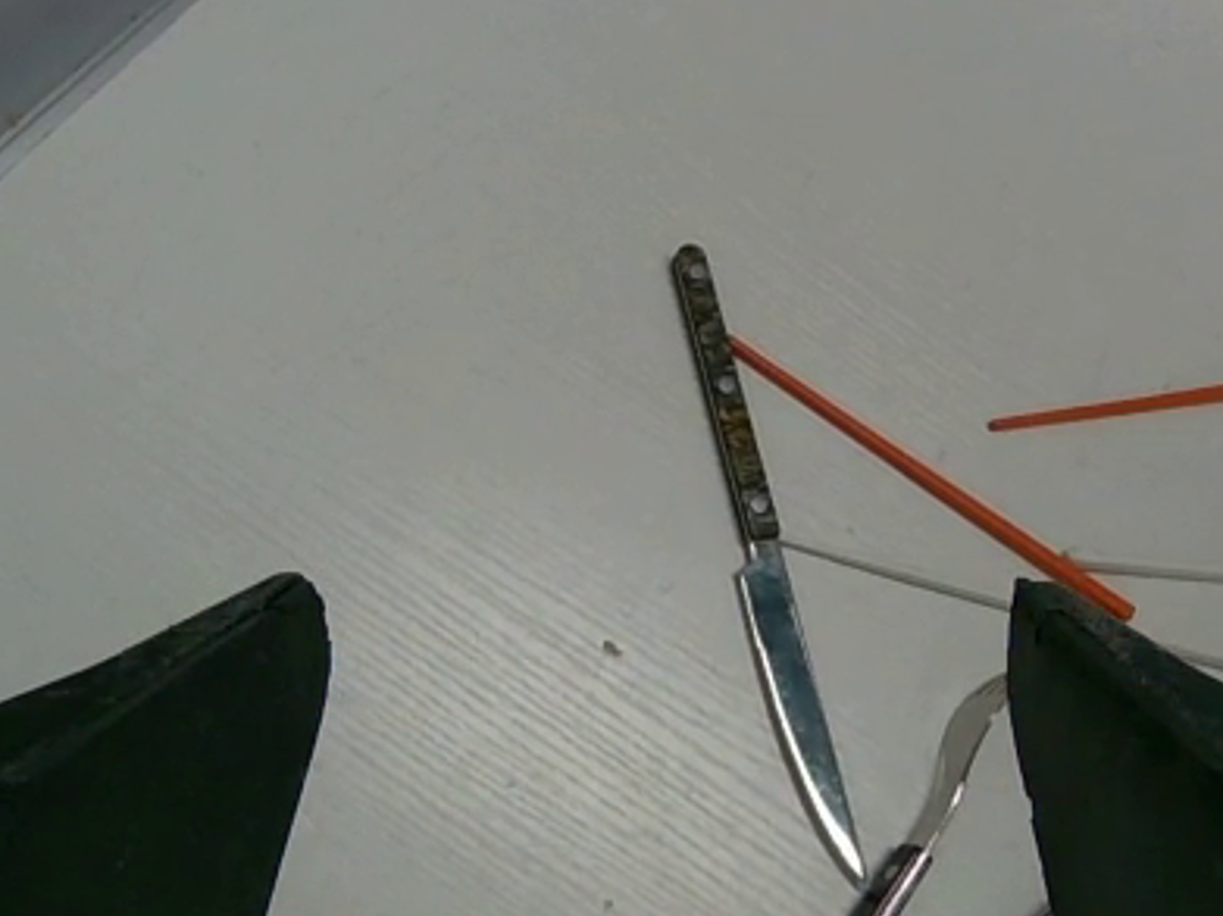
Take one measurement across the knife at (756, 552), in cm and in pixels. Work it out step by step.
Physical size: about 22.1 cm
Edge pixels: (681, 250), (832, 854)
Apparent size = sqrt((832 - 681)^2 + (854 - 250)^2) = 623 px
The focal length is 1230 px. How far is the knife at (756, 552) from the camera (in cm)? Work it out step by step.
Distance from the camera = focal length * physical size / apparent size = 1230 * 22.1 / 623 = 43.6 cm
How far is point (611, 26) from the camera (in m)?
0.496
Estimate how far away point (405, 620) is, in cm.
38.7
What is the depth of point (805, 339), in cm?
47.1
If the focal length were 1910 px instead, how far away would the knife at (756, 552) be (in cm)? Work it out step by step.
Distance from the camera = focal length * physical size / apparent size = 1910 * 22.1 / 623 = 67.8 cm
